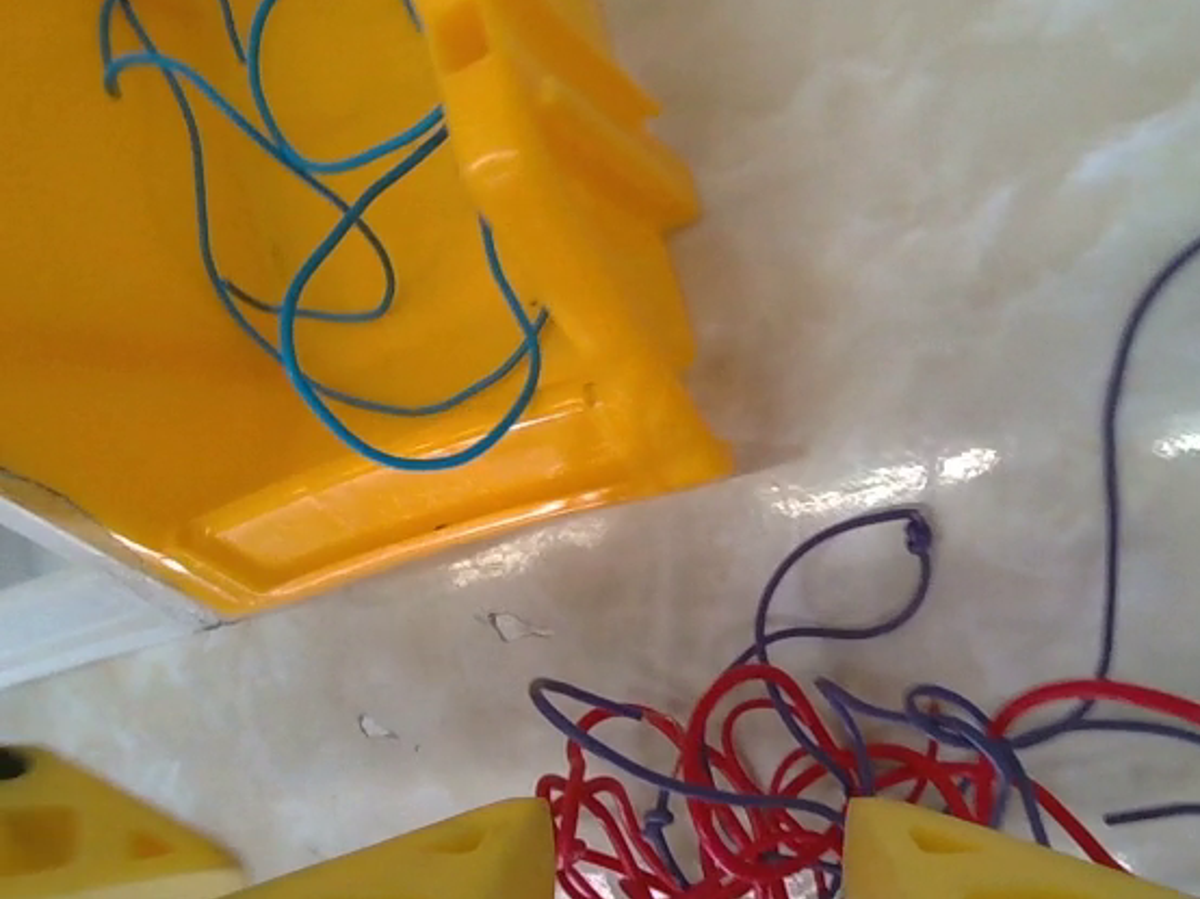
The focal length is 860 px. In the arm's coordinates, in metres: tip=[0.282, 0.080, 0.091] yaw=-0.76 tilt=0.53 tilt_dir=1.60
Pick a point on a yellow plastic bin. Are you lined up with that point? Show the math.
Yellow plastic bin: pixel (146, 417)
Where the gripper would land: (856, 663)
Error right in the picture ≈ -0.132 m
Error up in the picture ≈ 0.049 m
Picture right, in the arm's axes = (cos(yaw), sin(yaw)) = (cos(-0.76), sin(-0.76)) = (0.725, -0.689)
Picture up, in the arm's axes = (-sin(yaw), cos(yaw)) = (0.689, 0.725)
Move = error right · picture right + error up · picture up = -0.132 · (0.725, -0.689) + 0.049 · (0.689, 0.725) = (-0.062, 0.126) m
Goal = tip + move = (0.282, 0.080) + (-0.062, 0.126) = (0.220, 0.206) m
Length of the move = √((-0.062)² + 0.126²) = 0.140 m
Lined up (within 0.02 m)? 0.140 ≥ 0.02, so no
